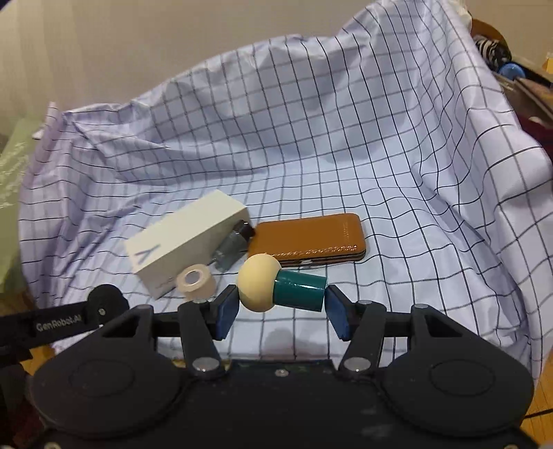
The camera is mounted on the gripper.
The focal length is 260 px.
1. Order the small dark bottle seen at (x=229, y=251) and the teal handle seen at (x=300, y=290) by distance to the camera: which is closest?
teal handle
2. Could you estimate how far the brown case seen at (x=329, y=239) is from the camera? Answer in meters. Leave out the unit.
0.324
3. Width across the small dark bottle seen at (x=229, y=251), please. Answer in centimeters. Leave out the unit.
3.2
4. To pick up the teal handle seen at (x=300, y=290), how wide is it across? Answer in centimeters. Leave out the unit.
1.9
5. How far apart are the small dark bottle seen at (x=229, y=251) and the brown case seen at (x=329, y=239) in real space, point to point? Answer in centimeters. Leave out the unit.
13.2
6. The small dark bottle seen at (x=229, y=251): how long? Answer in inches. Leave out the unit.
2.9
